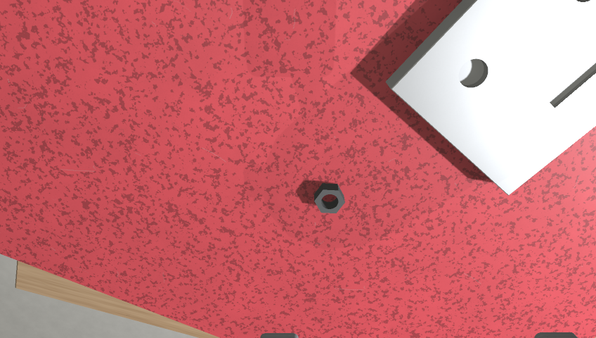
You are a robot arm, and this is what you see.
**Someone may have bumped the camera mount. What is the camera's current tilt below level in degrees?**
About 64°.

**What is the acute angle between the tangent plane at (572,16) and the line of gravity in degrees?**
About 90°.

